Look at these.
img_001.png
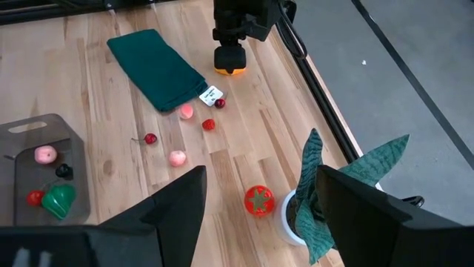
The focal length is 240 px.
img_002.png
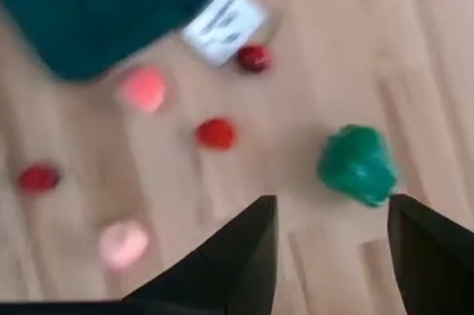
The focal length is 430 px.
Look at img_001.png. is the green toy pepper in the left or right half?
left

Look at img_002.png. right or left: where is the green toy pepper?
right

